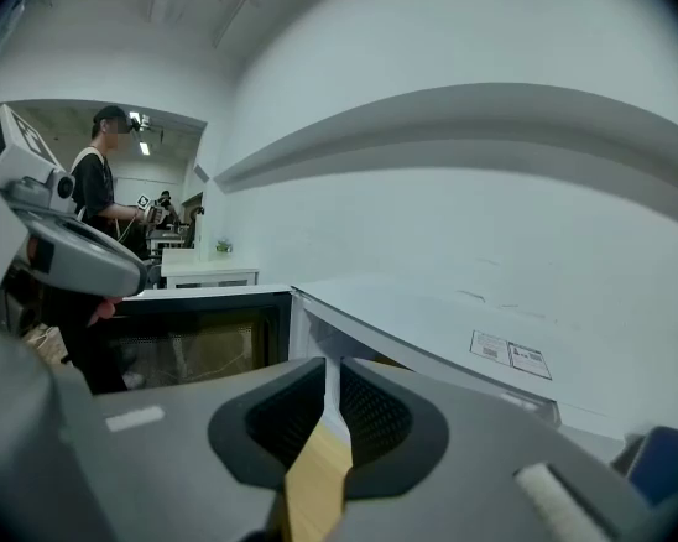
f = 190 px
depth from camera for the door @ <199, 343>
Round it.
Around 22 centimeters.
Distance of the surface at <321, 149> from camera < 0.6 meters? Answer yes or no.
no
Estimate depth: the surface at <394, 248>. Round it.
Depth: 60 centimeters.
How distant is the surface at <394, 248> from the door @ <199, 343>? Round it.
Best guess: 57 centimeters.
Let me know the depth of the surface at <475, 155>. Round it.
It's about 41 centimeters away.
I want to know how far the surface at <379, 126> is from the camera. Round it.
I'd estimate 57 centimeters.
